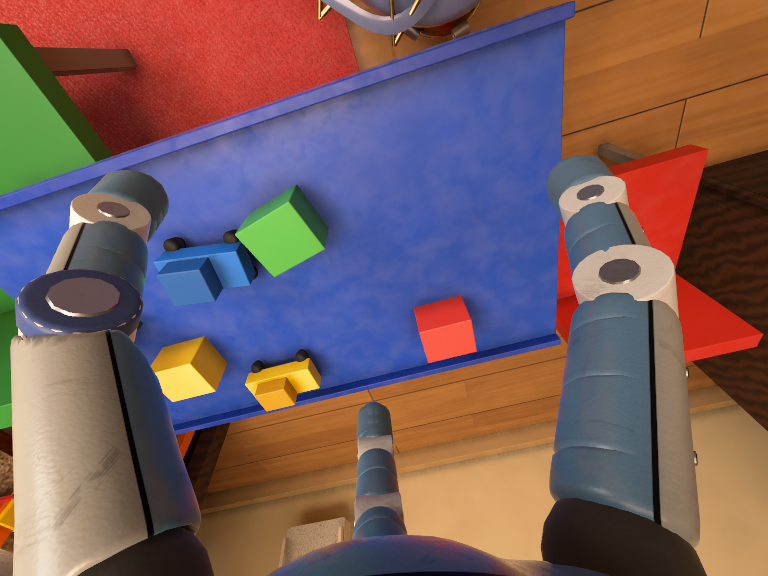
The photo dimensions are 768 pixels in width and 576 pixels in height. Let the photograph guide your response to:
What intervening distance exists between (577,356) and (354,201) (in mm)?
463

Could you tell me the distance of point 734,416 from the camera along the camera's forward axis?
1.633 metres

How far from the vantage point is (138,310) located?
0.219 ft

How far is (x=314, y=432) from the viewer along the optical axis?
1724 millimetres

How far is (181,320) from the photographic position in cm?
60.2

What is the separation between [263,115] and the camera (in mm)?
406

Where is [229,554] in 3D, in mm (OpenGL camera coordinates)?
(-822, -1417, -1771)

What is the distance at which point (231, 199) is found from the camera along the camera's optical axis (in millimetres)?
482

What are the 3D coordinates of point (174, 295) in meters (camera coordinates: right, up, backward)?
(-0.292, -0.010, -0.464)

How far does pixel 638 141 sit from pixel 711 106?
195 millimetres

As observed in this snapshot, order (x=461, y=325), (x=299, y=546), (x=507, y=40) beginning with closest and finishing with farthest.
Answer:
(x=507, y=40) < (x=461, y=325) < (x=299, y=546)

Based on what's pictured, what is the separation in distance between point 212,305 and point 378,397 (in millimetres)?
1153

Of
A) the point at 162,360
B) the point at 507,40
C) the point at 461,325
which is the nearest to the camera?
the point at 507,40

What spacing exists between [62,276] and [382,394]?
5.254 feet

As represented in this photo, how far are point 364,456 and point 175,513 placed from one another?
114 mm

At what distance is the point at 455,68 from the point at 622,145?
0.860m

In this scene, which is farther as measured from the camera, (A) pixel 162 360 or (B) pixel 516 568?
(A) pixel 162 360

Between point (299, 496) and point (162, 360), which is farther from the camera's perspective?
point (299, 496)

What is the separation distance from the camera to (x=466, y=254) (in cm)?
56.1

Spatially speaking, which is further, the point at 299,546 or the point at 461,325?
the point at 299,546

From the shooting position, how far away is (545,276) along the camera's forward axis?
1.960ft

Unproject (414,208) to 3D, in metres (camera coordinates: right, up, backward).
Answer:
(0.047, 0.121, -0.508)

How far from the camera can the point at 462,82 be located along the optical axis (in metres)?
0.416
